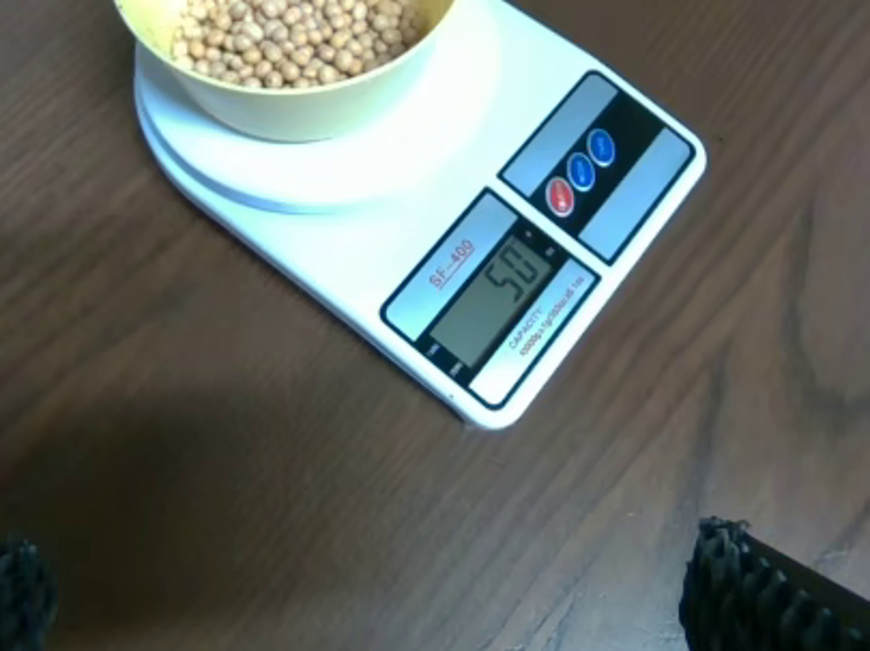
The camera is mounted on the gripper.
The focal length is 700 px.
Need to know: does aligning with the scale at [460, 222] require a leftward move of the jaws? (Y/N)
N.
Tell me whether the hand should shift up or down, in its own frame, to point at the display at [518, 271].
Shift down.
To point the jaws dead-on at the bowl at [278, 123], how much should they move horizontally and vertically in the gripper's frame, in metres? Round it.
Go 0.03 metres left and 0.03 metres up.
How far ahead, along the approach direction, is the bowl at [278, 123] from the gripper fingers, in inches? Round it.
Estimated 7 inches.
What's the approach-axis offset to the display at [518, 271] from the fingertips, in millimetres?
Roughly 169 millimetres ahead of the tips.
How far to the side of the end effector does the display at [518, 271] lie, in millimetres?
About 54 millimetres right, I think.
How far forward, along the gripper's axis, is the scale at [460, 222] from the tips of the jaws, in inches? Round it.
About 7 inches along the axis.
